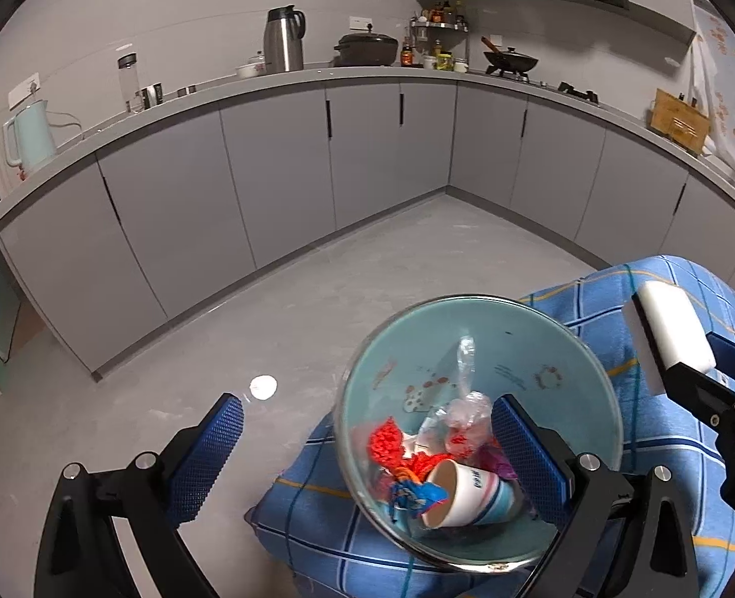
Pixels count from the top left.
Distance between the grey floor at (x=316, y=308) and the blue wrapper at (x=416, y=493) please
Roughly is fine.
95 centimetres
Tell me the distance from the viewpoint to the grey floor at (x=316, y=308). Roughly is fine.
111 centimetres
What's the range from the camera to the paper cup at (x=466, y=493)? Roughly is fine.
21 centimetres
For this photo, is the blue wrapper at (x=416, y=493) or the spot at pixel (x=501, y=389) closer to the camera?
The blue wrapper at (x=416, y=493)
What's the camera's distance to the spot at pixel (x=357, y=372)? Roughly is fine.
21 centimetres
